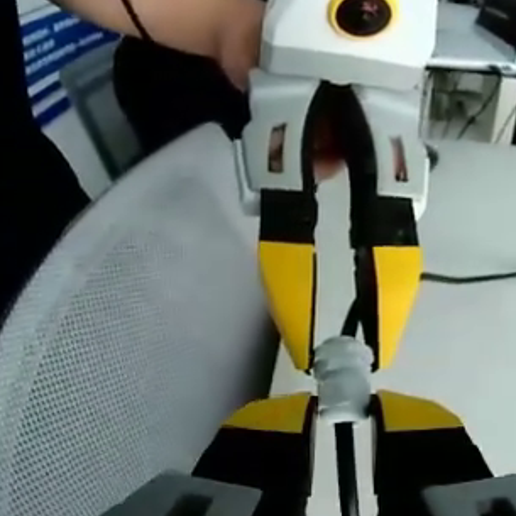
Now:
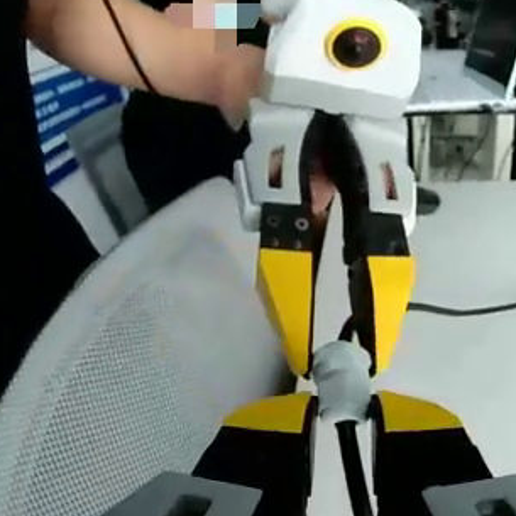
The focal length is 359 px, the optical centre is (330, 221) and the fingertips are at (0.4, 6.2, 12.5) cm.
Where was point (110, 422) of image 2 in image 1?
[94, 385]
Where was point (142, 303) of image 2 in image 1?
[131, 257]
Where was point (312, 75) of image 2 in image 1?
[315, 45]
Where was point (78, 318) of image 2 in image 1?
[66, 272]
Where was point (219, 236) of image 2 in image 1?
[210, 187]
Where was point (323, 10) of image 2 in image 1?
out of view
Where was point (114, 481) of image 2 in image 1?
[99, 450]
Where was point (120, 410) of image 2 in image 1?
[106, 371]
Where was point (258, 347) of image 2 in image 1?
[245, 304]
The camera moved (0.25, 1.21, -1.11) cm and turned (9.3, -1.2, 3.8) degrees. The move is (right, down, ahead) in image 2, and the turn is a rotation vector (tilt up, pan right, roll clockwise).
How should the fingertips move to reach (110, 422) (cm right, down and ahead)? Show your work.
Match in image 1: (94, 385)
Lens distortion: too large to triangulate
Estimated depth ≈ 17.5 cm
Right of the camera ≈ -14.4 cm
Down from the camera ≈ 13.2 cm
Offset = (right, down, depth) - fingertips = (-14.4, 13.2, 17.5) - (0.4, 6.2, 12.5) = (-14.8, 7.0, 5.0) cm
Is that point where the fingertips would close? no
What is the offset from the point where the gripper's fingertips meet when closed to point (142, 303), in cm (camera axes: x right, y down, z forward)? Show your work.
Match in image 1: (131, 257)
Lens distortion: too large to triangulate
Estimated depth ≈ 24.0 cm
Right of the camera ≈ -14.2 cm
Down from the camera ≈ 6.2 cm
Offset = (right, down, depth) - fingertips = (-14.2, 6.2, 24.0) - (0.4, 6.2, 12.5) = (-14.6, 0.0, 11.5) cm
Is that point where the fingertips would close? no
